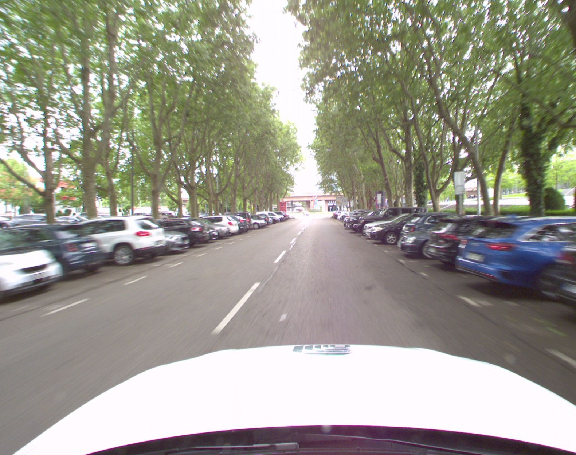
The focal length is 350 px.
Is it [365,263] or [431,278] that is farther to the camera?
[365,263]

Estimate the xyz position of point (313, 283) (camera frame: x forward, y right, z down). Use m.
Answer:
(7.65, 0.58, 1.18)

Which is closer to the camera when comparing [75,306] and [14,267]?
[75,306]

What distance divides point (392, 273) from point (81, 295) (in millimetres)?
6866

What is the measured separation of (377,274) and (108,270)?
825 cm

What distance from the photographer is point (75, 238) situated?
33.6 ft

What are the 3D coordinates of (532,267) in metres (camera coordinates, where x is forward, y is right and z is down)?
(5.76, 4.21, 0.68)

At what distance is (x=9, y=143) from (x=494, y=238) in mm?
33195

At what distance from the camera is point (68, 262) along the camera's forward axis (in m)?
9.65

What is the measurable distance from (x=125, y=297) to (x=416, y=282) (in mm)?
5930

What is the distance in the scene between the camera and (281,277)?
8.51 metres

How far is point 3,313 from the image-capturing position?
660 centimetres

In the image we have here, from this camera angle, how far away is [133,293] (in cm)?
760

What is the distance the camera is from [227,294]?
22.8 feet

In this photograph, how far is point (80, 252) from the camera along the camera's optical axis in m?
10.1

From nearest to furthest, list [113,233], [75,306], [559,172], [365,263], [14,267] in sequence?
[75,306] < [14,267] < [365,263] < [113,233] < [559,172]

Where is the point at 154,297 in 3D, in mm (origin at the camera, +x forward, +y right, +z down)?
(7082, -2506, 1314)

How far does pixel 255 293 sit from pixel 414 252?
6.35m

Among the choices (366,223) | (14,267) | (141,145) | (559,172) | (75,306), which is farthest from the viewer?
(559,172)

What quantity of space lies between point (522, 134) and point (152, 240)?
24102mm

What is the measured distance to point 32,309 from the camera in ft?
22.3

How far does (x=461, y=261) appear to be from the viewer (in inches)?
273

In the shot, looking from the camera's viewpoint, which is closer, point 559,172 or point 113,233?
point 113,233
